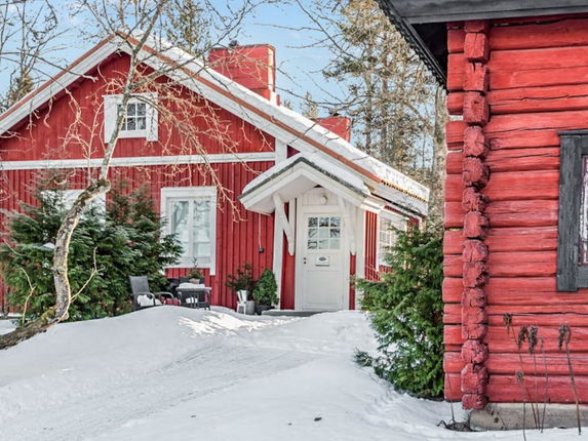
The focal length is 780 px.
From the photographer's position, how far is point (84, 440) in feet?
22.8

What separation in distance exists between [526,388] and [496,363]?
336 millimetres

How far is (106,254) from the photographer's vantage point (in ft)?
45.3

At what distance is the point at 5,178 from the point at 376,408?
12.3 meters

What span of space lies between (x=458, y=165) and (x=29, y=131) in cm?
1382

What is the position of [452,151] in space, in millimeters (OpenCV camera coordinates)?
(1478, -648, 7282)

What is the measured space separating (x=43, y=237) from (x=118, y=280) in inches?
57.7

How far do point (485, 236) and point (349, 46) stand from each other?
9.30 metres

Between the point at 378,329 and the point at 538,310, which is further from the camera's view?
the point at 378,329

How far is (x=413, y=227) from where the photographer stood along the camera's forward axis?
8826 millimetres

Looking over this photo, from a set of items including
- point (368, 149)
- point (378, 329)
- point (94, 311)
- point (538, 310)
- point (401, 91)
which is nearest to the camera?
point (538, 310)

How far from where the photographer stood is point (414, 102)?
60.1ft

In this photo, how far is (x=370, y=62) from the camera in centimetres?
1850

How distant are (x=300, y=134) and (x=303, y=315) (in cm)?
366

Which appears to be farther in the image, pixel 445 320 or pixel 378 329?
pixel 378 329

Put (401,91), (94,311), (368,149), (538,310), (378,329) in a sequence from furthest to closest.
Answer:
(368,149) → (401,91) → (94,311) → (378,329) → (538,310)

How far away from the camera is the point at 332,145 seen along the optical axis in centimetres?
1604

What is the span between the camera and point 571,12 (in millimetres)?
6676

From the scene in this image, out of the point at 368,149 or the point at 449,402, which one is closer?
the point at 449,402

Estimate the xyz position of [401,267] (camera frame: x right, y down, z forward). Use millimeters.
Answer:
(1173, 509, 8496)

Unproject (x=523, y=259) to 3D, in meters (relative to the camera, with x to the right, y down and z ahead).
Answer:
(2.06, 0.35, 6.96)

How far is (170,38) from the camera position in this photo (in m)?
13.5

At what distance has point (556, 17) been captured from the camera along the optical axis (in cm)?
694
